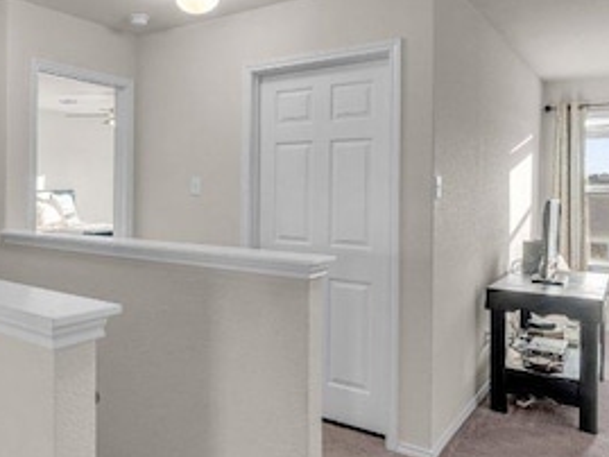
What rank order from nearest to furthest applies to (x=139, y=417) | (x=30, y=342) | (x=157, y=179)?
(x=30, y=342) < (x=139, y=417) < (x=157, y=179)

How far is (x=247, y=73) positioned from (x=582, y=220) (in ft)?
13.3

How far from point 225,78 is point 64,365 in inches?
110

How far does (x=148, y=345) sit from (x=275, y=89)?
1830 millimetres

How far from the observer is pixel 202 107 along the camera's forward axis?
3682mm

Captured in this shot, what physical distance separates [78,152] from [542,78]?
5456 millimetres

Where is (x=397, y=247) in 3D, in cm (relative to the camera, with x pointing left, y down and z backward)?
(-42, 9, -320)

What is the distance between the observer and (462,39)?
3.49 meters

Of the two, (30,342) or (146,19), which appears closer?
(30,342)

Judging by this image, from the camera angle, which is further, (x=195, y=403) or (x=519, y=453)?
(x=519, y=453)

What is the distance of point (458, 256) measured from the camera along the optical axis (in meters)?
3.59

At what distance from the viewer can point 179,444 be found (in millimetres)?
2382

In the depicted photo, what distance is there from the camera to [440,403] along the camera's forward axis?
3.26 metres

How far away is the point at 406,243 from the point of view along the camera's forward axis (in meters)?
3.18

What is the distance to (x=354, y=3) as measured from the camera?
3.21 m

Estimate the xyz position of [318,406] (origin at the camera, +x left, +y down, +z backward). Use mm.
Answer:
(-13, 607, -2111)

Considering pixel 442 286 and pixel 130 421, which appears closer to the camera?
pixel 130 421

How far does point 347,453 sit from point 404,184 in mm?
1389

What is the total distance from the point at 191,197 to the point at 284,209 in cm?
65

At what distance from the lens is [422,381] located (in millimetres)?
3156

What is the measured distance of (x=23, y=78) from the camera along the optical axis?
3049mm

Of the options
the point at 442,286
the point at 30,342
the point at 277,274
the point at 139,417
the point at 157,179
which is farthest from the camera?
the point at 157,179

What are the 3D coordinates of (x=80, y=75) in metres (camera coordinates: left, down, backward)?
(1.45, -0.99, -3.43)
